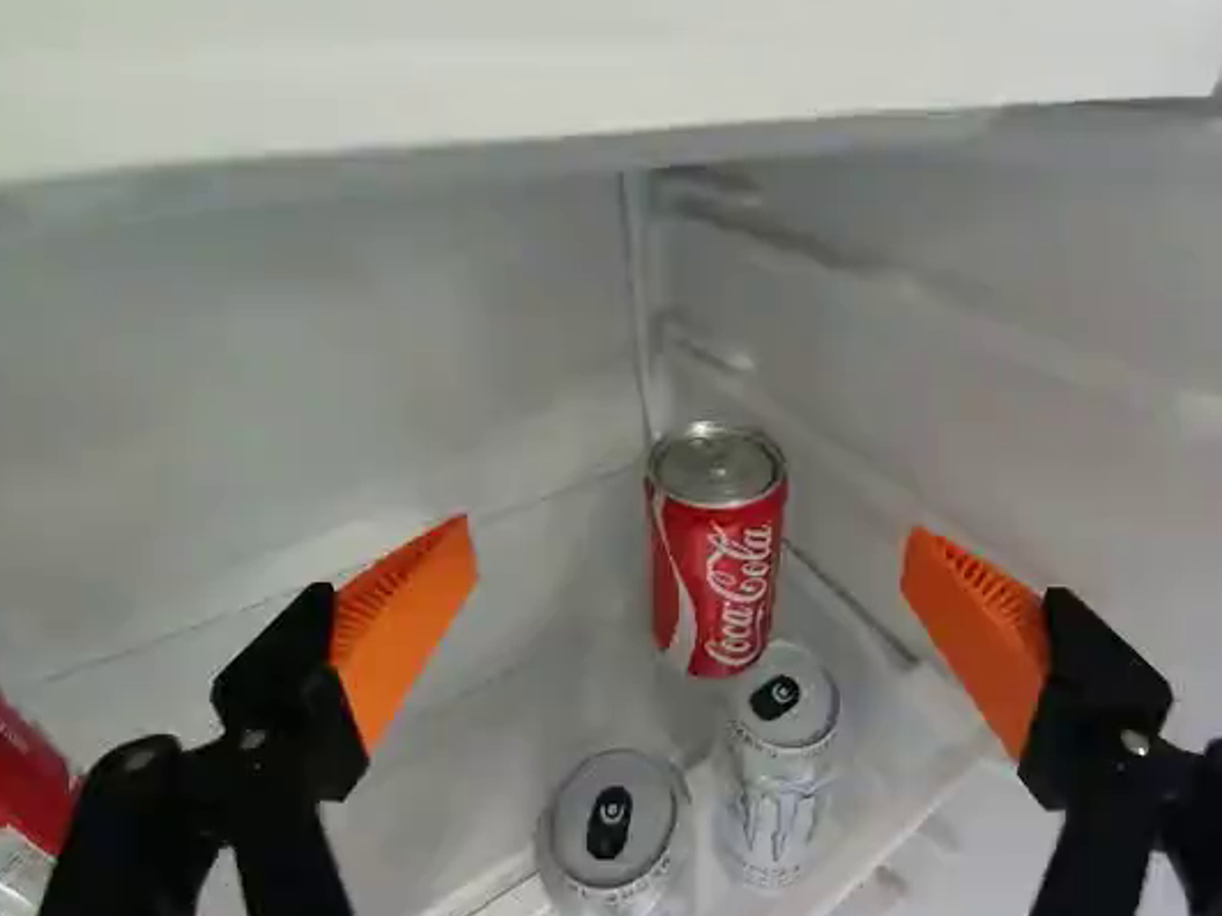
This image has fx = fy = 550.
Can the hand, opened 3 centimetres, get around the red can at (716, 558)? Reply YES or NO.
NO.
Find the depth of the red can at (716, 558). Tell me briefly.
In camera coordinates, the red can at (716, 558) has a depth of 8.1 inches.
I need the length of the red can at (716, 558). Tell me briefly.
The estimate for the length of the red can at (716, 558) is 4.4 inches.
